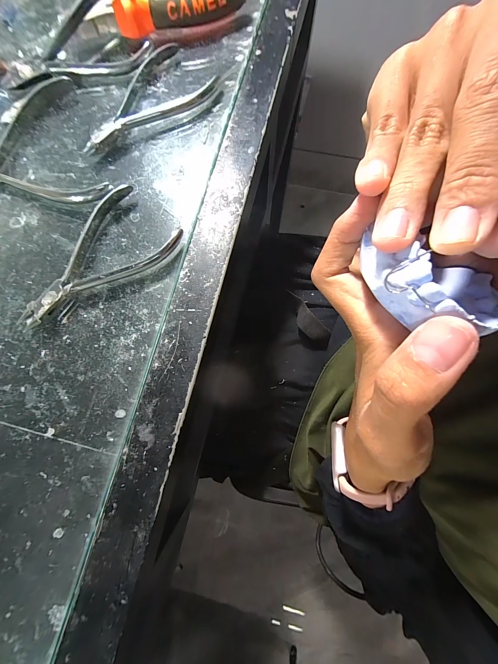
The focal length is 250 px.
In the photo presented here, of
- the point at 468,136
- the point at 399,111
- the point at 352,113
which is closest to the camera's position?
the point at 468,136

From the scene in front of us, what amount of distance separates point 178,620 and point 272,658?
0.315m

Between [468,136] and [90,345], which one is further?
[90,345]

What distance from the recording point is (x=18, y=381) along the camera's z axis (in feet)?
0.551

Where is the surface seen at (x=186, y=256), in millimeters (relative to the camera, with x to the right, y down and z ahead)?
(-47, -56, 186)

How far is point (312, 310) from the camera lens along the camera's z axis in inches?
12.39

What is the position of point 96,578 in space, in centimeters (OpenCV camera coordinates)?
(-9.0, 14.4, 14.7)

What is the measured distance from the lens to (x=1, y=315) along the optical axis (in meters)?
0.177

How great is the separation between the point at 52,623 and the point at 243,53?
1.398ft

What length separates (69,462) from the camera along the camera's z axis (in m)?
0.160

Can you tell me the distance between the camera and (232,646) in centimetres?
79.9

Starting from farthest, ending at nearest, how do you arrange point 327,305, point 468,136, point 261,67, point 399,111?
point 327,305 > point 261,67 > point 399,111 > point 468,136

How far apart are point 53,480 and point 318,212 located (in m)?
1.130

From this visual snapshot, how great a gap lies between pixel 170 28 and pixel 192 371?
0.951ft

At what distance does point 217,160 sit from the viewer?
20.0 cm

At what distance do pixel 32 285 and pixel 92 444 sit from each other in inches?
4.77

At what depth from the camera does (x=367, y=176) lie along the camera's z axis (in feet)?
0.290

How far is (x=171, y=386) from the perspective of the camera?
169 mm

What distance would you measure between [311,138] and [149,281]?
94.9 centimetres

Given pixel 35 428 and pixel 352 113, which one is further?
pixel 352 113

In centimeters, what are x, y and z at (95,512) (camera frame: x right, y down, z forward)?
(-9.4, 11.1, 15.4)

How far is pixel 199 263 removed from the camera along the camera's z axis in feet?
0.607

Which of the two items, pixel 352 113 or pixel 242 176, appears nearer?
pixel 242 176
